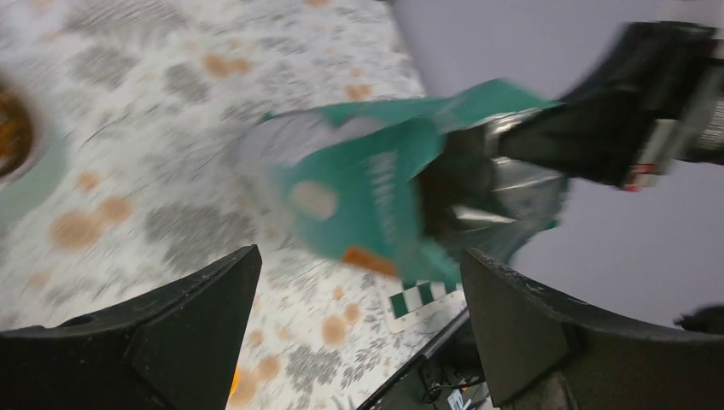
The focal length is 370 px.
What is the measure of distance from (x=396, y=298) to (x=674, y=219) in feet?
1.72

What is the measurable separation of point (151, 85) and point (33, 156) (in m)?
0.18

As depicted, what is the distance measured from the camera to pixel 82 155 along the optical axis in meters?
0.38

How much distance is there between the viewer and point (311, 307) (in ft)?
1.66

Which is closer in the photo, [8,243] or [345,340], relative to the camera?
[8,243]

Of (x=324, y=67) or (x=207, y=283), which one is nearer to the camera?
(x=207, y=283)

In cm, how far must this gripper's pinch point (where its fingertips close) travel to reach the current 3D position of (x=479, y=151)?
10.7

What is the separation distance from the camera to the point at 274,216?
0.51 meters

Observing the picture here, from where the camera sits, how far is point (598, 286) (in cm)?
76.9

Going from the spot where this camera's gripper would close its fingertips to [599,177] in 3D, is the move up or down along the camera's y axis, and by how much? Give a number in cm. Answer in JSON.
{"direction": "up", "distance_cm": 4.0}

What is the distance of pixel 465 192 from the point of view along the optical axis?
20.9cm

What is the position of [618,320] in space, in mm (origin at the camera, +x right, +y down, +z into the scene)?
(55, 24, 78)

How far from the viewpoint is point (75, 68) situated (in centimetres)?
40.2

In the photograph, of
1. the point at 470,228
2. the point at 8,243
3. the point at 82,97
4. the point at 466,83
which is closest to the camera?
the point at 470,228

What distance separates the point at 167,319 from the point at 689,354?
92 mm

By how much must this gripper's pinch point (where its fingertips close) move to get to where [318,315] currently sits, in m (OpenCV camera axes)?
(-0.061, 0.130, 0.361)

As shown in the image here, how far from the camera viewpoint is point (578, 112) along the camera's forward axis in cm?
24.0

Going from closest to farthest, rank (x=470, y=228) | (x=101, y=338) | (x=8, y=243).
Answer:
(x=101, y=338) < (x=470, y=228) < (x=8, y=243)

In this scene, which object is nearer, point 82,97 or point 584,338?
point 584,338

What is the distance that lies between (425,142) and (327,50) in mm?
571

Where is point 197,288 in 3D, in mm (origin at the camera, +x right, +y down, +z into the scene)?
(-44, 21, 98)

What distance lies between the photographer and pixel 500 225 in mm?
214

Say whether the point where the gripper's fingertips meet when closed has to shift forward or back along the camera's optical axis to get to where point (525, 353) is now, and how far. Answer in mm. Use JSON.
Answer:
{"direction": "back", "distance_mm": 59}

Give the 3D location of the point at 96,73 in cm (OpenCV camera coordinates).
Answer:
(-30.6, -15.4, 41.5)

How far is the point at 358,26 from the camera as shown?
78.2 centimetres

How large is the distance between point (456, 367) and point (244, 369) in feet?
1.24

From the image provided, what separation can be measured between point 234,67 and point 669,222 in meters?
0.80
